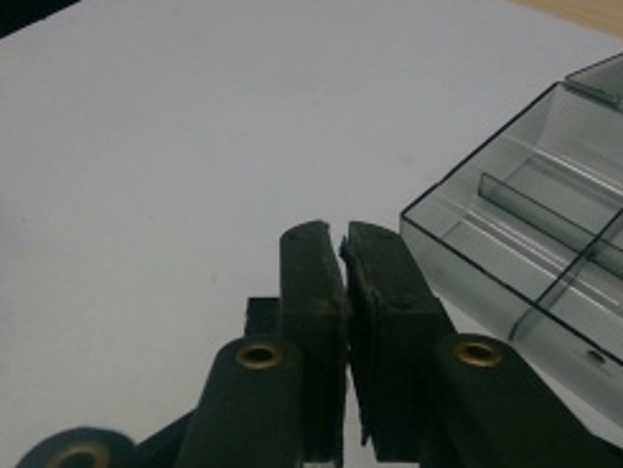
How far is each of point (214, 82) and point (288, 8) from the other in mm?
105

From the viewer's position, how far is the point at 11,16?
0.56 metres

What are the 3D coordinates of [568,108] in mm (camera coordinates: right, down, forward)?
(131, -65, 288)

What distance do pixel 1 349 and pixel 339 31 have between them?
1.019 feet

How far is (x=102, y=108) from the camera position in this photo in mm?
382

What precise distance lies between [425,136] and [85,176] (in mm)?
210

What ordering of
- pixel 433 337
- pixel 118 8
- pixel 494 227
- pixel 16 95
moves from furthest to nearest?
pixel 118 8
pixel 16 95
pixel 494 227
pixel 433 337

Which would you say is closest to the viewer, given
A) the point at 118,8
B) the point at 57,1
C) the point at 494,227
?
the point at 494,227

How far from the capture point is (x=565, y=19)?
0.43 meters

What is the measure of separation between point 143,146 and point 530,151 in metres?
0.23

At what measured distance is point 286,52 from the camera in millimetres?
404

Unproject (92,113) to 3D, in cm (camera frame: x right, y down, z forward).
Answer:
(-15.3, -8.4, 37.9)

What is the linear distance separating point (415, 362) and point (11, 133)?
1.252 ft

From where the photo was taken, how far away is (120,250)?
0.976 ft

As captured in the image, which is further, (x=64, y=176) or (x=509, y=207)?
(x=64, y=176)

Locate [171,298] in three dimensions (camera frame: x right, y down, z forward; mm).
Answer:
(-70, 33, 274)

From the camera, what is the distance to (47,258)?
29.8 cm

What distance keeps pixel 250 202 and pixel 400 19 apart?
0.21 metres

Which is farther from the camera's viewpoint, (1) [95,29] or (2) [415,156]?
(1) [95,29]

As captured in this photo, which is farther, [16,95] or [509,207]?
[16,95]

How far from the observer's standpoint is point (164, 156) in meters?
0.34

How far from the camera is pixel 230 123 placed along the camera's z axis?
1.178 feet

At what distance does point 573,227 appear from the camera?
27.4 cm
